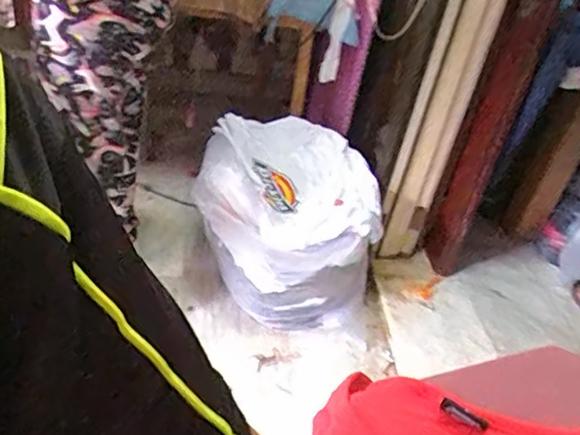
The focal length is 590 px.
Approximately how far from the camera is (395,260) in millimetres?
1880

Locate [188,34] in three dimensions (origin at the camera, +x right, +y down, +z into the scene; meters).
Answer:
(-0.407, -0.730, 2.364)

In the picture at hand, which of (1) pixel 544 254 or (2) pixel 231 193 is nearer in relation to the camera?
(2) pixel 231 193

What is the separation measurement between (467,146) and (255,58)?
2.994ft

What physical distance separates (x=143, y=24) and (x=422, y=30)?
70.1cm

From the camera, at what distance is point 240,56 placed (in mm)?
2198

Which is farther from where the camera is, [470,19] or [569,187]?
[569,187]

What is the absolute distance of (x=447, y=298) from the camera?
1.792 m

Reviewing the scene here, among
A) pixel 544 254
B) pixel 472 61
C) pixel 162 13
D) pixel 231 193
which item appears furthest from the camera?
pixel 544 254

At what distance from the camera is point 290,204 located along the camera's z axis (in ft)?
5.290

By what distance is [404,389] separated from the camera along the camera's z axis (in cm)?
52.6

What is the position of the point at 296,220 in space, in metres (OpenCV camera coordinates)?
(0.016, 0.008, 1.580)

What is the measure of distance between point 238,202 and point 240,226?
6.1 cm

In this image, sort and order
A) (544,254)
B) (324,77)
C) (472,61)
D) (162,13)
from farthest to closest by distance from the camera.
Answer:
(544,254), (324,77), (472,61), (162,13)

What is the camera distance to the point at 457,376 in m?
0.548

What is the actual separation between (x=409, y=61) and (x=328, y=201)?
42.7 cm

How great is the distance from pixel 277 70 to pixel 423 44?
667mm

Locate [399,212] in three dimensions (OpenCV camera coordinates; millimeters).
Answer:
(345, -17, 1859)

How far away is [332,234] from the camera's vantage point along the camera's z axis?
1511mm

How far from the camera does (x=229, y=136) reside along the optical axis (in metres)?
1.694

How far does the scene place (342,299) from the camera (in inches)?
66.59

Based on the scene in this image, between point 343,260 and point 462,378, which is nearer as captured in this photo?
point 462,378

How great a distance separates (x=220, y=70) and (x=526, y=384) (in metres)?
1.953
